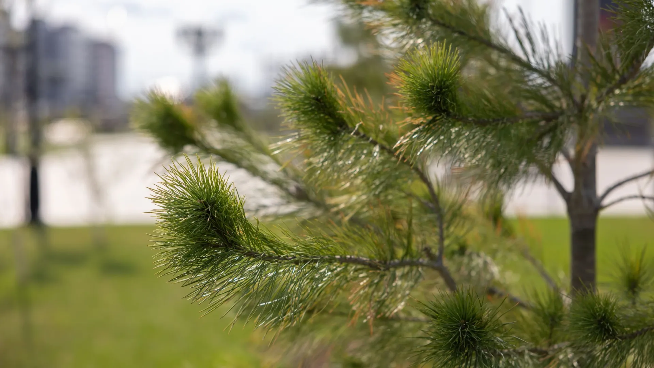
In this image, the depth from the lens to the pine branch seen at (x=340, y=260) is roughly 91 cm.
